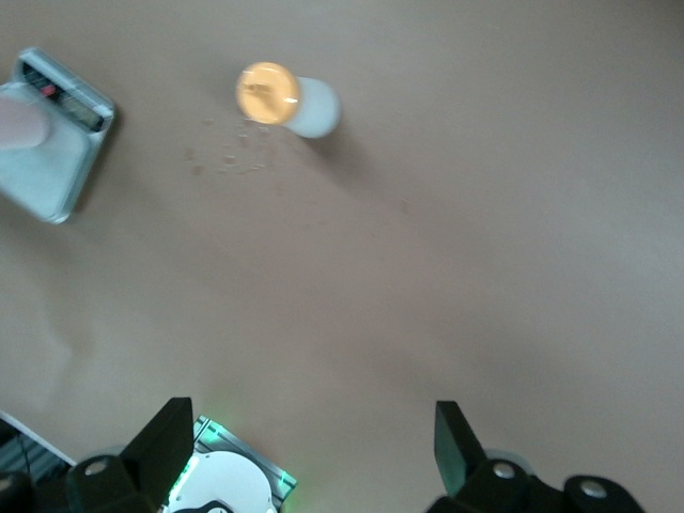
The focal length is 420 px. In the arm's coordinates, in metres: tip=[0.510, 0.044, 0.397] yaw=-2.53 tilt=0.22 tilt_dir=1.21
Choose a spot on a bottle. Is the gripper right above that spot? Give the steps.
Bottle: pixel (291, 102)
Spot straight below the gripper: (387, 232)
Error right in the picture ≈ -0.076 m
Error up in the picture ≈ 0.146 m
Picture right, in the arm's axes = (cos(yaw), sin(yaw)) = (cos(-2.53), sin(-2.53)) = (-0.819, -0.574)
Picture up, in the arm's axes = (-sin(yaw), cos(yaw)) = (0.574, -0.819)
Move = error right × picture right + error up × picture up = -0.076 × (-0.819, -0.574) + 0.146 × (0.574, -0.819) = (0.146, -0.076) m
Target = tip + move = (0.510, 0.044) + (0.146, -0.076) = (0.656, -0.032) m
Length of the move = √(0.146² + (-0.076)²) = 0.165 m
Lined up (within 0.02 m)? 0.165 ≥ 0.02, so no
